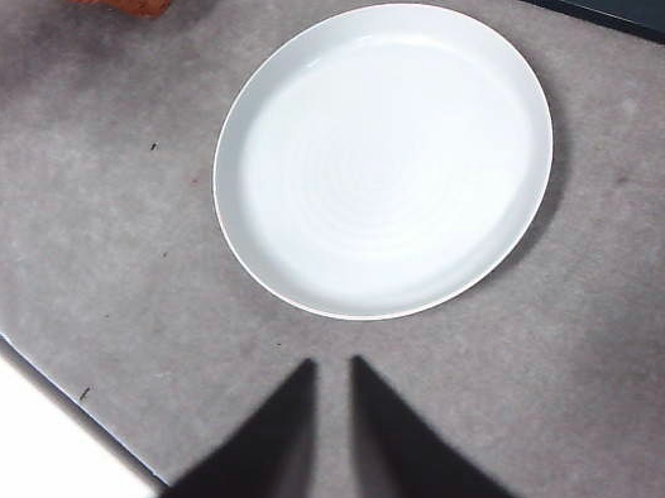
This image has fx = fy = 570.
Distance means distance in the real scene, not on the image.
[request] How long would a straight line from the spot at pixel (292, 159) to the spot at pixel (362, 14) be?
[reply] 9.6 centimetres
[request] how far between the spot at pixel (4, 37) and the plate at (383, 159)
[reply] 33.8 centimetres
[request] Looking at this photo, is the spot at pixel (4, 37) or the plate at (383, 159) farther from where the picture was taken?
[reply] the spot at pixel (4, 37)
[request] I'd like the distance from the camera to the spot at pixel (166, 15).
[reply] 40.7 centimetres
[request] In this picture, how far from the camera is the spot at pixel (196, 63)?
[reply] 38.6 centimetres
